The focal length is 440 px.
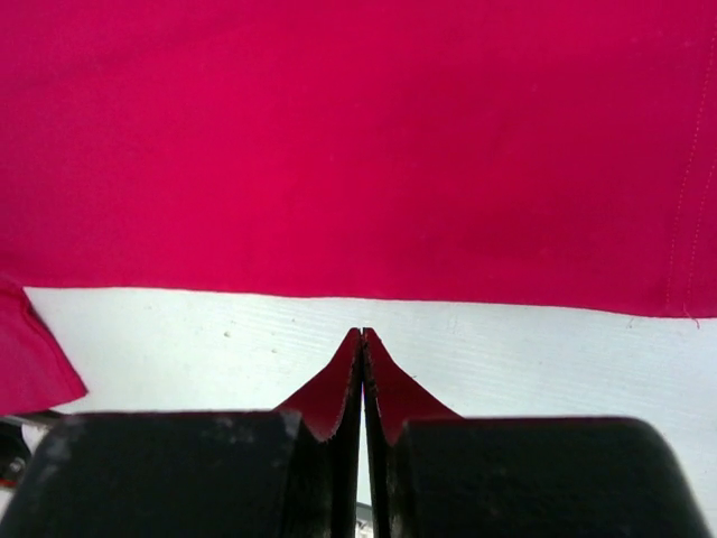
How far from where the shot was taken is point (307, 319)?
0.24m

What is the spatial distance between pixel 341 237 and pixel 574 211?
0.329ft

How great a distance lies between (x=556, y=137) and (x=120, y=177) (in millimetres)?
218

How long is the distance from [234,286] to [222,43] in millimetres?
120

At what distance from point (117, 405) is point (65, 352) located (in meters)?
0.06

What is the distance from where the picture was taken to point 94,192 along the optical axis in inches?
9.81

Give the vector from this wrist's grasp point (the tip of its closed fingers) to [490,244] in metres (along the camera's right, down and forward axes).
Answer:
(0.053, -0.031, 0.037)

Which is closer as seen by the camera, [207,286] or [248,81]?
[248,81]

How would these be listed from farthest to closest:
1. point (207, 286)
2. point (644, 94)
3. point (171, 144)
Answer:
point (207, 286)
point (171, 144)
point (644, 94)

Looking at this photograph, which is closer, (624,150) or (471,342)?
(624,150)

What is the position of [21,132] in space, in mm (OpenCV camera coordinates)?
(-197, -82, 249)

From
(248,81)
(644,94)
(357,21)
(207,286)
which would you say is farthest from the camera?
(207,286)

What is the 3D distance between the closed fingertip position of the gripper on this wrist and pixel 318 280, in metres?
0.08

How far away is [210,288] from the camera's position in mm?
251

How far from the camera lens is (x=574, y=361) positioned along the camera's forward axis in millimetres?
196

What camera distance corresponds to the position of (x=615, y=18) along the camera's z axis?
0.464ft

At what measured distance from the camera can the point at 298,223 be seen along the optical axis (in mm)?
213

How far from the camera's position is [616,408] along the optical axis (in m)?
0.20

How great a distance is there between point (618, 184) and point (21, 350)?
0.41m

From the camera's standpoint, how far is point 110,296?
0.28 meters

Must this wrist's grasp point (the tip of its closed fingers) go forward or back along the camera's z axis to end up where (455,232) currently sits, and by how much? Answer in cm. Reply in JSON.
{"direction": "forward", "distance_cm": 4.0}

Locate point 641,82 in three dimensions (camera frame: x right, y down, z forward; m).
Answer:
(0.092, -0.065, 0.146)

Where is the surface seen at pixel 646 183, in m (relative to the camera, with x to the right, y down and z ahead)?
(0.101, -0.034, 0.158)

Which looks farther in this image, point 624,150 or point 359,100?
point 359,100

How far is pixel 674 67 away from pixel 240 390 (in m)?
0.27

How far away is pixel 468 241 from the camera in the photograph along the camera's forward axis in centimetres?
18.9

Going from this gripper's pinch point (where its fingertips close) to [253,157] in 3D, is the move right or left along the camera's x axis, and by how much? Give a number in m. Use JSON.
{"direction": "left", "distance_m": 0.052}
